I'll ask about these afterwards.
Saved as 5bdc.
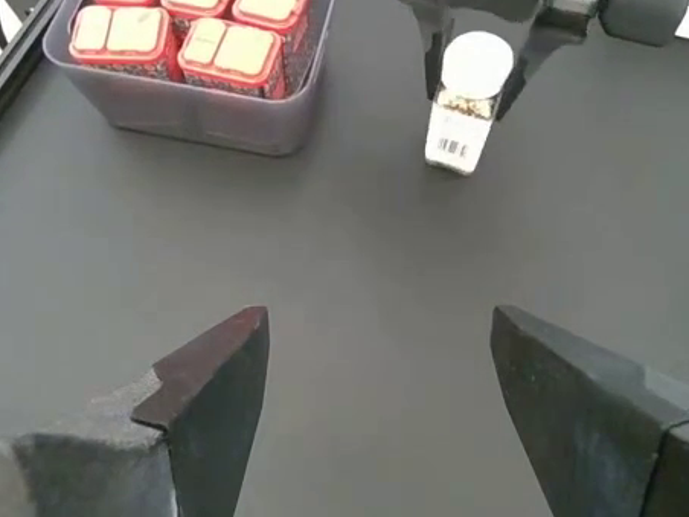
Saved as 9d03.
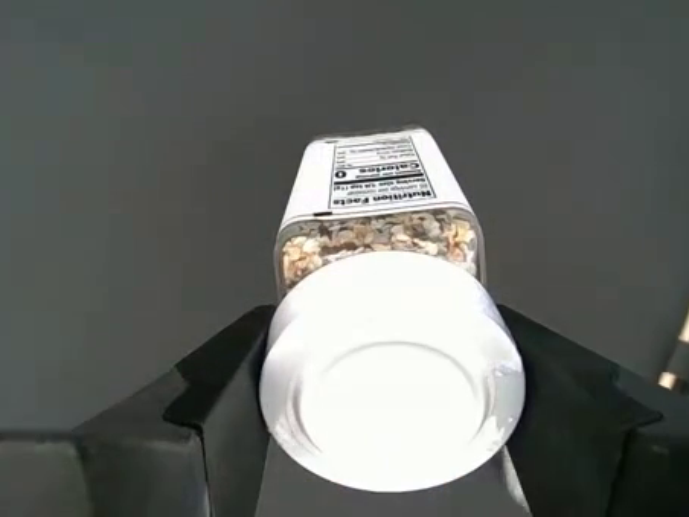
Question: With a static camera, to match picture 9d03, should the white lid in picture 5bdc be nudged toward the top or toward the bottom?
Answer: Toward the bottom

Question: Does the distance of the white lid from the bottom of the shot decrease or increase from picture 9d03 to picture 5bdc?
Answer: Increase

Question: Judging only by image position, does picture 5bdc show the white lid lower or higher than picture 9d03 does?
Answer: Higher

